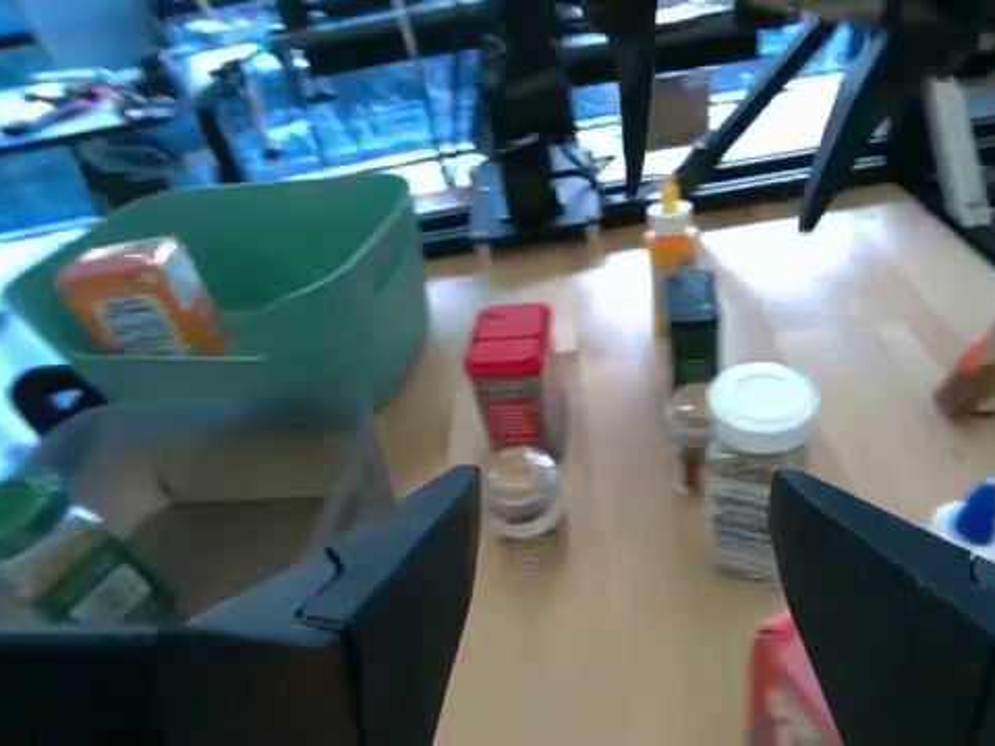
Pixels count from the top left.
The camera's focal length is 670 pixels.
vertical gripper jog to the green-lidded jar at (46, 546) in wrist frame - down 11.7 cm
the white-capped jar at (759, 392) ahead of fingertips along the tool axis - 16.9 cm
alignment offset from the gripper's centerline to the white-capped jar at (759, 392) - right 7.3 cm / down 4.7 cm
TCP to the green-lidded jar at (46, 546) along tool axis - 15.8 cm
